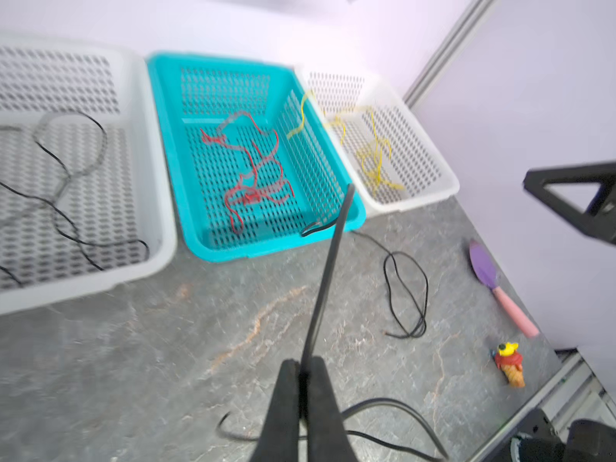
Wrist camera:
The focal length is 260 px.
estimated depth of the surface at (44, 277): 299 mm
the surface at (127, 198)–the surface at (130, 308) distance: 156 mm
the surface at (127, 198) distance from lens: 378 mm
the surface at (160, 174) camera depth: 306 mm
